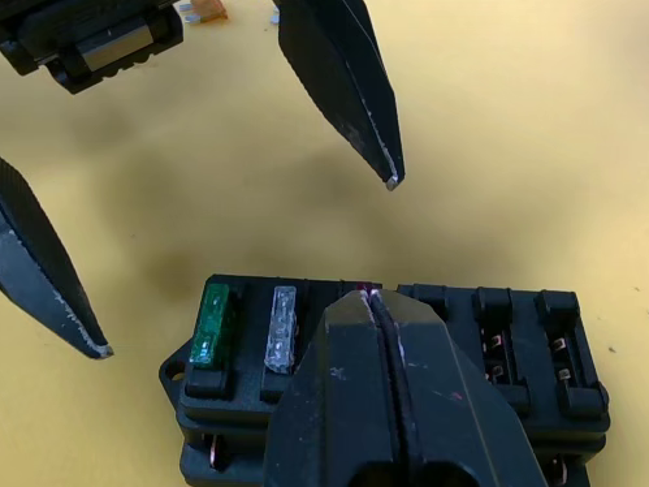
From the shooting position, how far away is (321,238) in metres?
0.160

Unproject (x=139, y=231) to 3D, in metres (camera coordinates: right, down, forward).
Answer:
(-0.058, -0.004, 0.159)

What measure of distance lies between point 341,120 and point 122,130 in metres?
0.089

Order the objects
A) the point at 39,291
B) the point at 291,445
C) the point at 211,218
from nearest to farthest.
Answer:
the point at 291,445 < the point at 39,291 < the point at 211,218

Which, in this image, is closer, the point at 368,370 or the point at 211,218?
the point at 368,370

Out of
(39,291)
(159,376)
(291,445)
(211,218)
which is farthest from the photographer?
(211,218)

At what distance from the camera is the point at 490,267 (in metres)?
0.157

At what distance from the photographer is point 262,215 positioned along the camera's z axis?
0.538ft

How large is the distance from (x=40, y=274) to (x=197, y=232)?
0.067 m

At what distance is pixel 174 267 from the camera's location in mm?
152

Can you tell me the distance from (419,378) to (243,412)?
2.09 inches

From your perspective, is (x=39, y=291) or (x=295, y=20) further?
(x=295, y=20)

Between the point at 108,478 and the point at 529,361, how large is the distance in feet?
0.336

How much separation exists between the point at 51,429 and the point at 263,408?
0.059 metres

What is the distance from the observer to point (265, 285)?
0.124 m

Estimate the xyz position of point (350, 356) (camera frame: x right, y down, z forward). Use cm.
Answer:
(0.4, 1.5, 6.9)

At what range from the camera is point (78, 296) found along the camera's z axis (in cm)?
10.1

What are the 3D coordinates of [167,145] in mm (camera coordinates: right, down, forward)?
(-55, -34, 179)

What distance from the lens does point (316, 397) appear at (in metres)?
0.065

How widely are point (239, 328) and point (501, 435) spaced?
7.0cm

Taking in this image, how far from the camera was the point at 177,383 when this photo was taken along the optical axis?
0.406 ft

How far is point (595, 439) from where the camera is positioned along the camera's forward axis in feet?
0.357

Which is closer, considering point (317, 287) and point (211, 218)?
point (317, 287)
